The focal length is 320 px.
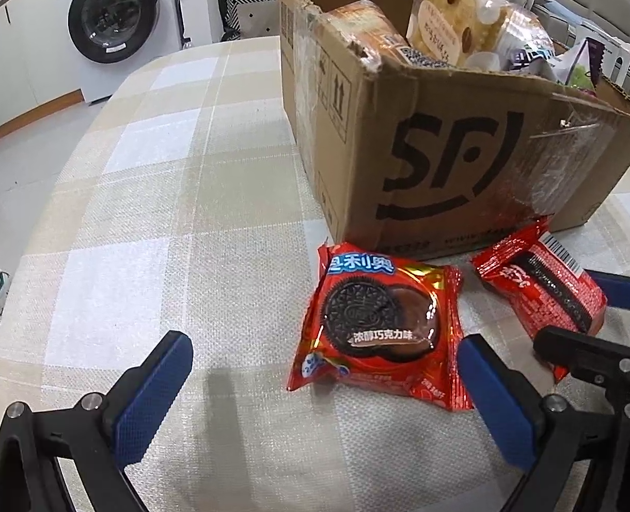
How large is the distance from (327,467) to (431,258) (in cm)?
12.9

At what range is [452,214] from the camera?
5.87 inches

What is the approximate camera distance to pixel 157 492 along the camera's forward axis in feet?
0.324

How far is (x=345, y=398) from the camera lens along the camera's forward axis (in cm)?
13.0

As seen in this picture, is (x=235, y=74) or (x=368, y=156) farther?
(x=235, y=74)

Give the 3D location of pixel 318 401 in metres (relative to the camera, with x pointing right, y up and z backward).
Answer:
(0.001, -0.064, -0.130)

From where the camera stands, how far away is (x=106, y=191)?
0.204m

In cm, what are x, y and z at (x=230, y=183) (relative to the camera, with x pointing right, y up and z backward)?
(-5.7, 4.9, -20.5)

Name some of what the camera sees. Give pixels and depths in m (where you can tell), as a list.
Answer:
- crinkly cookie packet (378, 327)
- checked worktop (169, 208): 0.193 m

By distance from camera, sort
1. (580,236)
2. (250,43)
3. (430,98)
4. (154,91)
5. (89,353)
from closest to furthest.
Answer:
(430,98)
(89,353)
(580,236)
(154,91)
(250,43)

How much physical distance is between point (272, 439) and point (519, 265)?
16.0cm

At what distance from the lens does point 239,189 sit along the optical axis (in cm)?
20.2

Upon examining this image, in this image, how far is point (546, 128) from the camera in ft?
0.348

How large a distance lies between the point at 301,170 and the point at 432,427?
0.176m

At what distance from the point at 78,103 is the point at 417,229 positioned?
2328 mm

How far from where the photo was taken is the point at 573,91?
0.090 m

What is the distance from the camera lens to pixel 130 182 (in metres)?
0.208

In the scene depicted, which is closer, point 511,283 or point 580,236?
point 511,283
